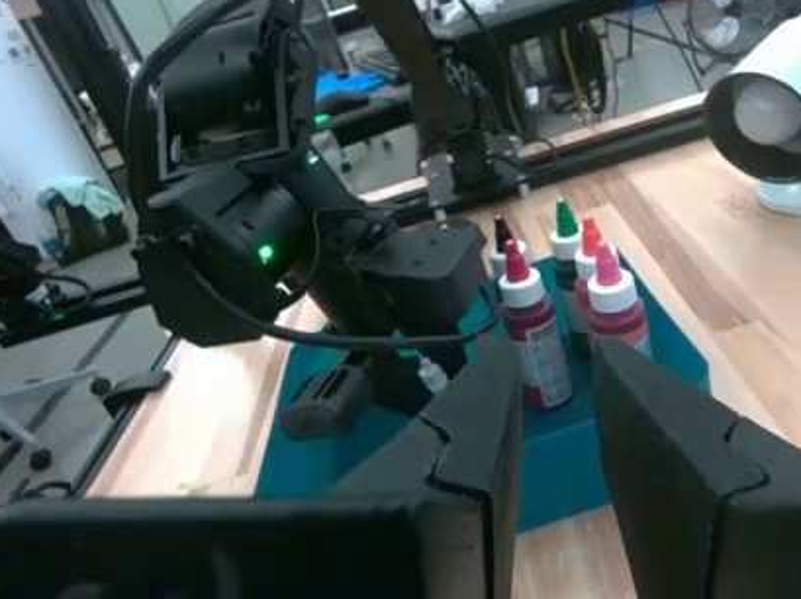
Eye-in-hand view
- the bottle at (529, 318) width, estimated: 3.1 cm
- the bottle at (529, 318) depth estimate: 40.1 cm
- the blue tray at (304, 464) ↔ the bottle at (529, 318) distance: 17.4 cm
